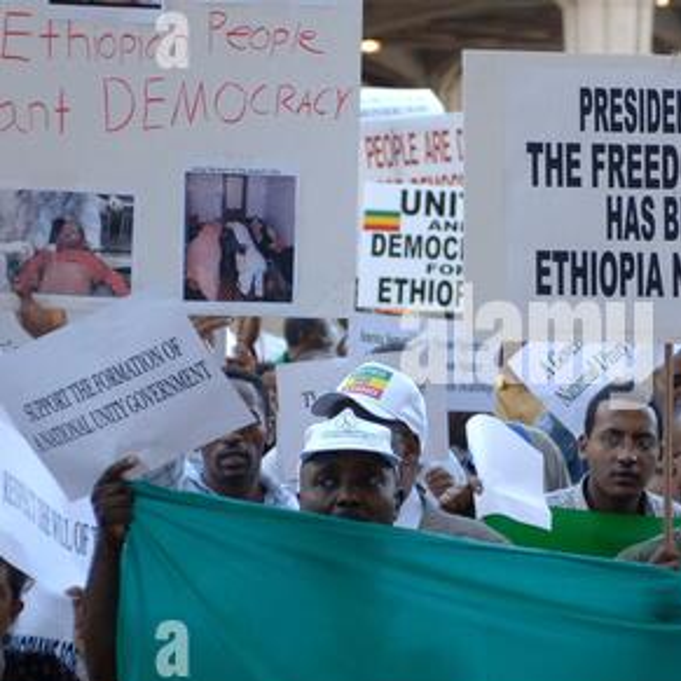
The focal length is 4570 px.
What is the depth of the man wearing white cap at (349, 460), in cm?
1062.1
